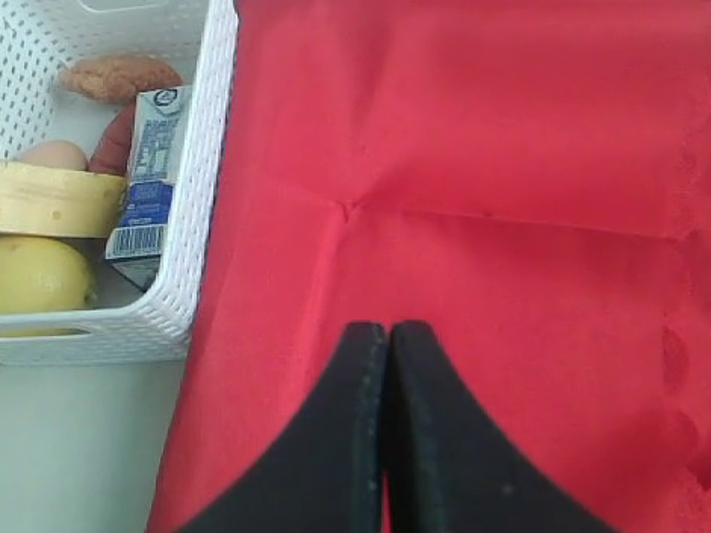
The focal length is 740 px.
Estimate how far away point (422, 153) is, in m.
0.390
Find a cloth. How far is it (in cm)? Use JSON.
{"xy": [565, 164], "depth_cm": 36.9}
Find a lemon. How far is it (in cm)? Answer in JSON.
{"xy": [17, 274], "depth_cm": 35.4}
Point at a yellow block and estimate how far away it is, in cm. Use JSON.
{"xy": [27, 199], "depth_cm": 36.3}
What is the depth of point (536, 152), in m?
0.375
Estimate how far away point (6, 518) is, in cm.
35.1
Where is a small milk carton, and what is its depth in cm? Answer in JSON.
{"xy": [135, 244], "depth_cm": 35.6}
